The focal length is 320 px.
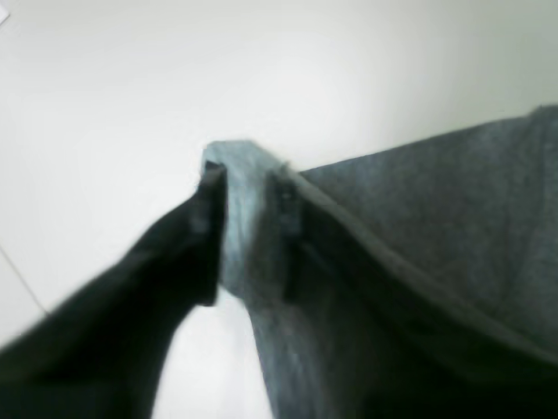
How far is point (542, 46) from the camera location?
203 millimetres

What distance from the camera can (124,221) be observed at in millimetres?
200

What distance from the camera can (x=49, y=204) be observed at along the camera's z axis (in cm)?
20.9

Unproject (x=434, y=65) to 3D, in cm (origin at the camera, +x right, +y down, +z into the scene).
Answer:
(9.6, -9.0, 20.6)

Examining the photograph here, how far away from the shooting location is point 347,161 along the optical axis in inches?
7.63

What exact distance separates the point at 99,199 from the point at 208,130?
88 mm

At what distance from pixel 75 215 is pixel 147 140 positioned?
0.233 feet

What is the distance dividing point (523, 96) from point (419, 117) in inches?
2.31

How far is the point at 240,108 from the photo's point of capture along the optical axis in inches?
8.37

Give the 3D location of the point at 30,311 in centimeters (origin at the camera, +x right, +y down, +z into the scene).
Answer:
(-16.2, 6.6, 18.9)

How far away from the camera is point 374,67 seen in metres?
0.21

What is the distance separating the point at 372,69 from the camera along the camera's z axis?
209 millimetres

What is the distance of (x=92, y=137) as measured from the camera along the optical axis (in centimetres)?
22.0

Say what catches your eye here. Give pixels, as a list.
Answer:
- t-shirt (454,222)

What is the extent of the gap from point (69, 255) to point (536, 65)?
0.31 meters
